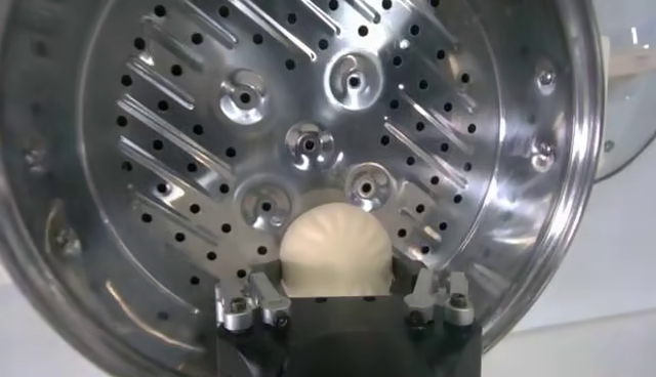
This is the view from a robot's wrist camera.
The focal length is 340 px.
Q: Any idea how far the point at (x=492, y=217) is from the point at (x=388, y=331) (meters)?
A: 0.152 m
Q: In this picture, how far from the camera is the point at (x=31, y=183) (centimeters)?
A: 16.2 cm
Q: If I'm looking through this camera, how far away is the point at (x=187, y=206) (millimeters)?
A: 229 mm
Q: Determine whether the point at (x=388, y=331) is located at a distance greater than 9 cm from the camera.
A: Yes
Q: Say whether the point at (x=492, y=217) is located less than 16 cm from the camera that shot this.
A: No
